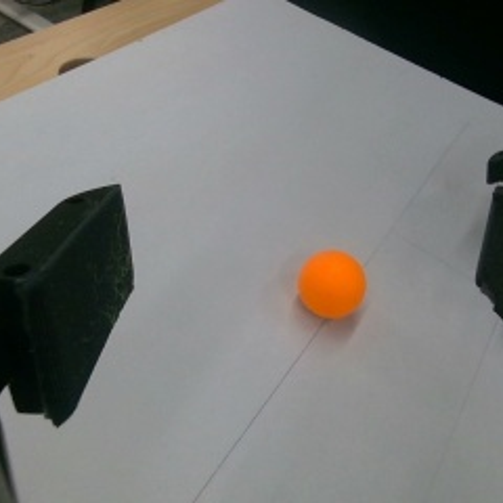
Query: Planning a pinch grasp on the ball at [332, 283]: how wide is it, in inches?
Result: Approximately 1.5 inches.
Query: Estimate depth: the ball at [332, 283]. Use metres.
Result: Approximately 0.254 metres.
